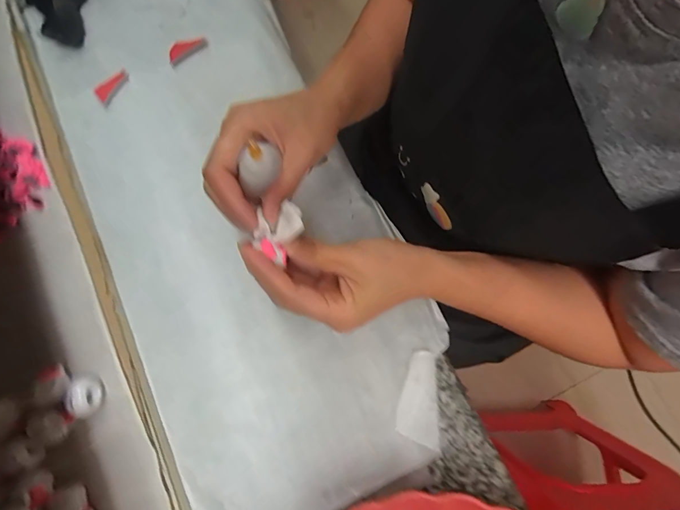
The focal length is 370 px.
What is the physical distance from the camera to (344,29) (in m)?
2.082

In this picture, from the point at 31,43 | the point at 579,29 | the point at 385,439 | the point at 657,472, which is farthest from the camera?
the point at 657,472

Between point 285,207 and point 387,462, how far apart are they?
197 millimetres

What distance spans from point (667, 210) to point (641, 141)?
0.115 feet

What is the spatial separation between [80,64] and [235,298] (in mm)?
255

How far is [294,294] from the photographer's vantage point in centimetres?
21.7

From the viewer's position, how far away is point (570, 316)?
28.1 cm

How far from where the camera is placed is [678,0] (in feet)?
0.480

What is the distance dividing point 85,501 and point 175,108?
1.043 ft

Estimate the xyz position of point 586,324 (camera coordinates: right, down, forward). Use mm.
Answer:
(187, 53, 282)

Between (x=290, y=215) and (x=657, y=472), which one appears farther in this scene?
(x=657, y=472)

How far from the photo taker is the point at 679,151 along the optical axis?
0.166 m

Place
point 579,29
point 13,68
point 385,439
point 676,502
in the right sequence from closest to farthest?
point 579,29 → point 385,439 → point 13,68 → point 676,502

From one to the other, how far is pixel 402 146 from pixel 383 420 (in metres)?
0.218

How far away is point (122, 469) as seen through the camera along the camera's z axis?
0.256 metres

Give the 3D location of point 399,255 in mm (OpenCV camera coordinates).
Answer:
(38, 1, 237)

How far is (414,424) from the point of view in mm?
271

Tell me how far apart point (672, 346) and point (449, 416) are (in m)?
0.149

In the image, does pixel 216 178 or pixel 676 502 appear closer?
pixel 216 178

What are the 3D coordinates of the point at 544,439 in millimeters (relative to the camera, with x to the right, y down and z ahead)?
(566, 514, 1027)

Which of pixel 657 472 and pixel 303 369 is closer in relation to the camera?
pixel 303 369

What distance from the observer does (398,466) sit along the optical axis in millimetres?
267

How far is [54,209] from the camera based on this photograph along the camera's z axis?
0.962ft
